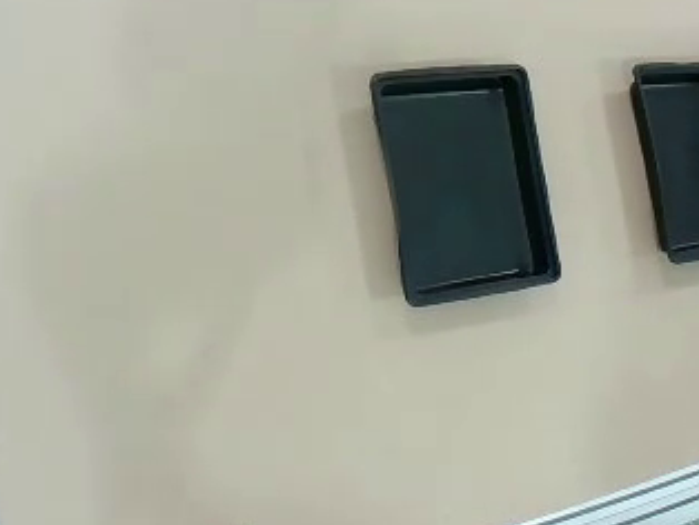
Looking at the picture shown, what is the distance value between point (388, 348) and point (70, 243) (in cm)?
26.5

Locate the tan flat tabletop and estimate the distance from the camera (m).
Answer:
[205, 196], 0.618 m

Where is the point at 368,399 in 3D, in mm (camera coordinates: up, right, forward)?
(-109, 14, 635)

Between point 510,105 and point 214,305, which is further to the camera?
point 510,105

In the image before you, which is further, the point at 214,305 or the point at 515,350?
the point at 515,350

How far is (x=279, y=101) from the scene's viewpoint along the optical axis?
0.637 m

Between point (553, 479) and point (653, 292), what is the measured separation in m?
0.199

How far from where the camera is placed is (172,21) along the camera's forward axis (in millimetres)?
621

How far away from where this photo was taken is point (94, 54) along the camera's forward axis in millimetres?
603

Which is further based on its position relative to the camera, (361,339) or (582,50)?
(582,50)

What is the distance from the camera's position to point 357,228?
0.644m

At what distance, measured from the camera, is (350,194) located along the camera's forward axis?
0.645 meters

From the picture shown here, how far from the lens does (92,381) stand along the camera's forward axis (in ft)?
1.918

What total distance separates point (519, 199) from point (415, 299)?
0.140 m

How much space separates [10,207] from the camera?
58.0 cm

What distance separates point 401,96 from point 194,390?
0.291m

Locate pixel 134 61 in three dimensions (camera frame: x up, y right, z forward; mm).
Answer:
(159, -174, 612)

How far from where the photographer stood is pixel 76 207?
23.31 inches
